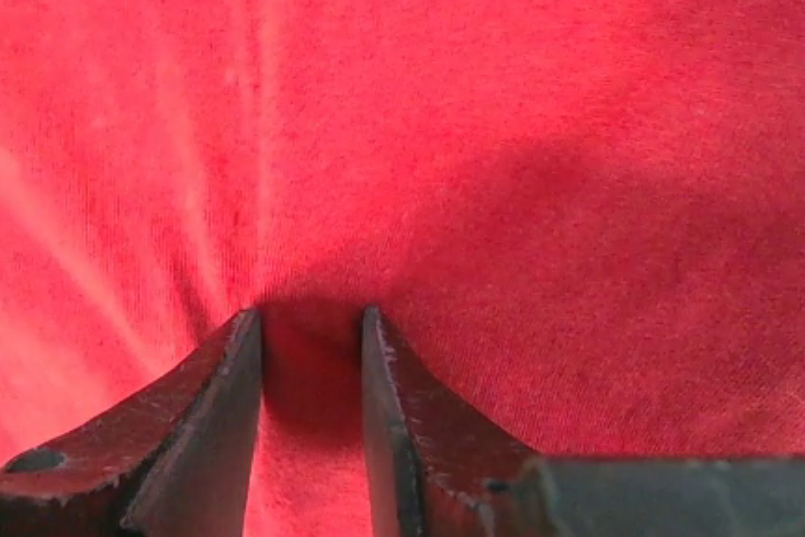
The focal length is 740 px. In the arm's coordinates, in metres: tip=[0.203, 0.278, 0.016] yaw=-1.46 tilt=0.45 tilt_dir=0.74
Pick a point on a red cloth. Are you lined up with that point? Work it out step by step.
Red cloth: at (541, 75)
Where the gripper would land: (309, 329)
Error right in the picture ≈ 0.038 m
Error up in the picture ≈ 0.055 m
Picture right, in the arm's axes = (cos(yaw), sin(yaw)) = (cos(-1.46), sin(-1.46)) = (0.111, -0.994)
Picture up, in the arm's axes = (-sin(yaw), cos(yaw)) = (0.994, 0.111)
Move = error right × picture right + error up × picture up = 0.038 × (0.111, -0.994) + 0.055 × (0.994, 0.111) = (0.059, -0.032) m
Goal = tip + move = (0.203, 0.278) + (0.059, -0.032) = (0.262, 0.246) m
Length of the move = √(0.059² + (-0.032)²) = 0.067 m
Lined up (within 0.02 m)? 0.067 ≥ 0.02, so no
